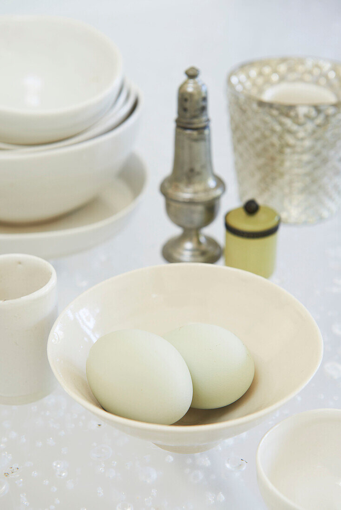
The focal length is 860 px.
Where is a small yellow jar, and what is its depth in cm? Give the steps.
Position in the image: (251, 239)
Edge pixels: (250, 200), (252, 272)
Size in pixels = sqrt((252 - 250)^2 + (272 - 200)^2) = 72 px
True size: about 4.4 cm
Distance from the camera = focal length * true size / size in pixels = 860 * 4.4 / 72 = 52.6 cm
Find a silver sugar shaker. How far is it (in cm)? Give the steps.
Position in the image: (193, 179)
Edge pixels: (191, 261), (193, 67)
Size in pixels = sqrt((193 - 191)^2 + (261 - 67)^2) = 194 px
True size: about 12.2 cm
Distance from the camera = focal length * true size / size in pixels = 860 * 12.2 / 194 = 54.1 cm
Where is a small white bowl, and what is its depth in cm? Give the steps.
Position in the image: (180, 306)
Edge pixels: (51, 331), (321, 351)
Size in pixels = sqrt((321 - 51)^2 + (351 - 331)^2) = 271 px
True size: about 13.5 cm
Distance from the camera = focal length * true size / size in pixels = 860 * 13.5 / 271 = 42.8 cm
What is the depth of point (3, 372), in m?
0.430
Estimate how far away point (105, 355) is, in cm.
39.1
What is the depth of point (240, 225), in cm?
51.7
